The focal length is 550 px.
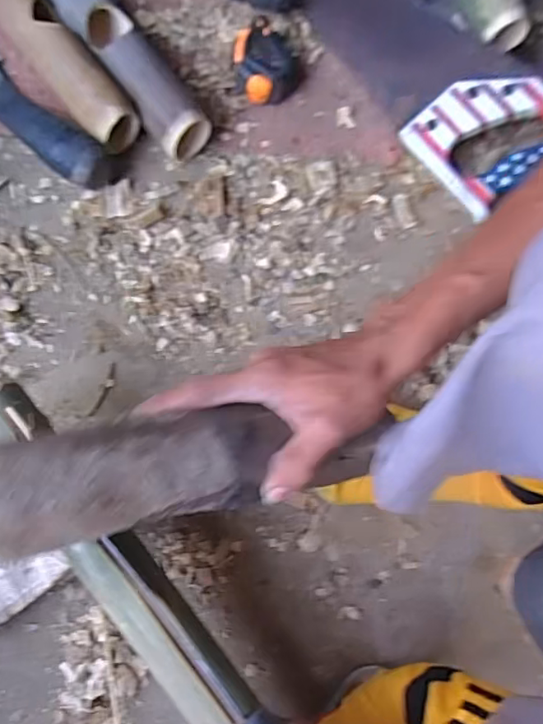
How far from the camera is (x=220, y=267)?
1.901 ft

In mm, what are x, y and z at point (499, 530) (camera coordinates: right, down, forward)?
(202, 164, 532)

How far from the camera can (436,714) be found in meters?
0.34

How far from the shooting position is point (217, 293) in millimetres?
569

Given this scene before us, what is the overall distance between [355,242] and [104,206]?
10.07 inches

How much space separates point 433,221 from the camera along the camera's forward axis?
0.63 m

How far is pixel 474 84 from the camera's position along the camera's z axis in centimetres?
63.6

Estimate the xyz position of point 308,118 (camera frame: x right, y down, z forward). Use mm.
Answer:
(25, -237, 656)

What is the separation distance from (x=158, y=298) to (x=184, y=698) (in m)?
0.36

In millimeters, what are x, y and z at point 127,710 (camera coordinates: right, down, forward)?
(-122, 296, 403)

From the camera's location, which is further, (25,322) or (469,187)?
(469,187)

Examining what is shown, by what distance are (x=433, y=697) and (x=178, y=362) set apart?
1.145ft

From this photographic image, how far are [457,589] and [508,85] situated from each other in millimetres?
469

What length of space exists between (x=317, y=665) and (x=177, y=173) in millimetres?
501

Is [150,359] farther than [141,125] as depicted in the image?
No

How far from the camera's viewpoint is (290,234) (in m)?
0.61

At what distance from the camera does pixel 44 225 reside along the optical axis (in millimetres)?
562

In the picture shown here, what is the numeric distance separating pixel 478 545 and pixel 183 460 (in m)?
0.35

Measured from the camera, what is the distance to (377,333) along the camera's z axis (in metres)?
0.35

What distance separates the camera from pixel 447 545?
0.52 meters

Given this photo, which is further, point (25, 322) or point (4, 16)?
point (4, 16)
